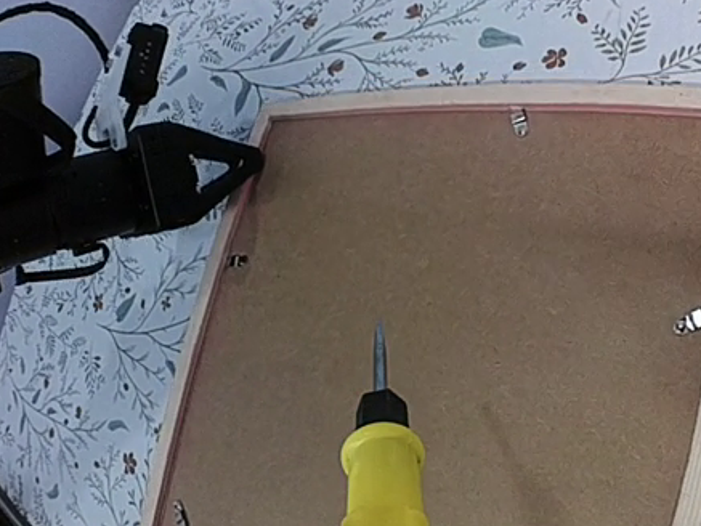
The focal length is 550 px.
How far off is the yellow screwdriver at pixel (382, 518) from whoever took this picture (m)?
0.089 m.
i need the depth for pixel (693, 400)
In m, please.
0.200 m.
Measure the straight-line distance from the yellow screwdriver at pixel (382, 518) to pixel (323, 182). In m, please.
0.284 m.
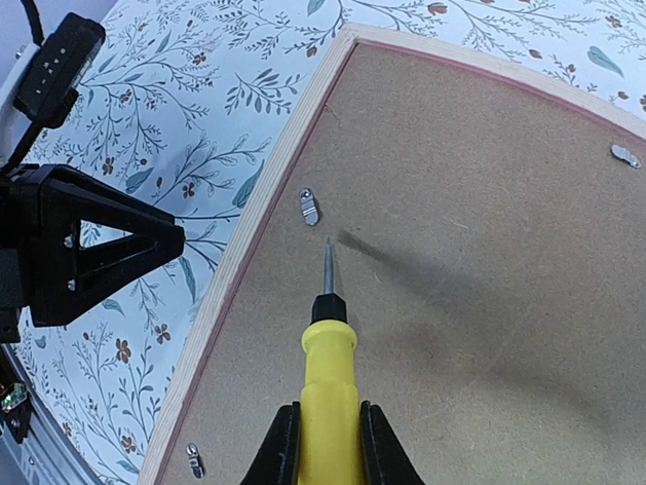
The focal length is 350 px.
How far off is the screwdriver at pixel (327, 357) from whoever took this picture (m)?
0.102 m.
i need the depth for the small metal turn clip at pixel (311, 208)
In m, please.
0.191 m.
Measure the straight-line distance from the small metal turn clip at pixel (311, 208) to the screwdriver at pixel (327, 357). In m, please.
0.104 m.
